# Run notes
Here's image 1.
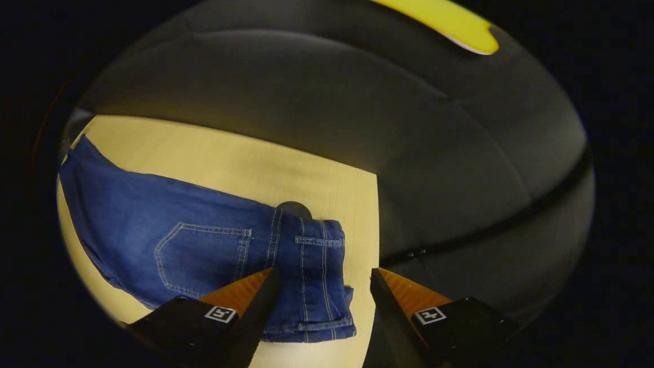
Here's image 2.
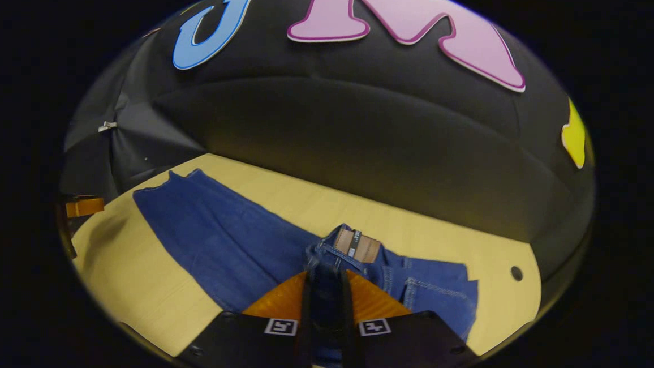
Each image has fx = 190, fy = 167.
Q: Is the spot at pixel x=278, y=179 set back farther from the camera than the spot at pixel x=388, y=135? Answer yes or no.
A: Yes.
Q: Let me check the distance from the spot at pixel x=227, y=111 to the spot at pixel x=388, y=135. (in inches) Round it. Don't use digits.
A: Fourteen inches.
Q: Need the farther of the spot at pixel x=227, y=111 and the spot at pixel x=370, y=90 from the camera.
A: The spot at pixel x=227, y=111.
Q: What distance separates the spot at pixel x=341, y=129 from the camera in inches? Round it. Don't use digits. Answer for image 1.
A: Nine inches.
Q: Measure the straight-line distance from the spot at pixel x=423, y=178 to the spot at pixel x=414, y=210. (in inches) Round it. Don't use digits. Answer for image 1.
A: Four inches.
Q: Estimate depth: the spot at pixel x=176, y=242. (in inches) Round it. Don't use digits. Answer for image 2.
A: Eight inches.
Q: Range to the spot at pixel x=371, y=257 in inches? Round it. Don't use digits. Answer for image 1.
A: Ten inches.
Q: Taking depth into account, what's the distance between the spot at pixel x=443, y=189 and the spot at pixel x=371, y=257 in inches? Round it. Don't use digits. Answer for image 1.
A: Eight inches.
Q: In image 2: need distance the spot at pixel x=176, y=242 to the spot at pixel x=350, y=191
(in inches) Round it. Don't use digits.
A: Fourteen inches.
